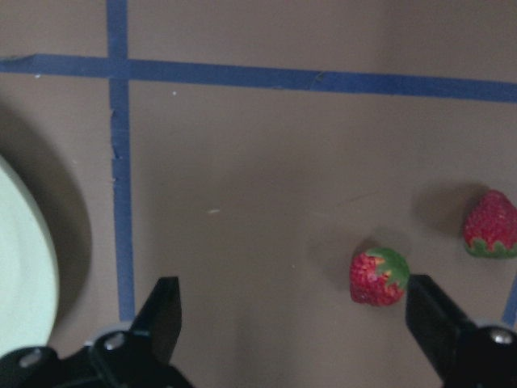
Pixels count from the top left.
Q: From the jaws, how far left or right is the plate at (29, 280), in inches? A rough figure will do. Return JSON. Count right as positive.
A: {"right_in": -6}
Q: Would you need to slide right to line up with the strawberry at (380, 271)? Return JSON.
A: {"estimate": true}
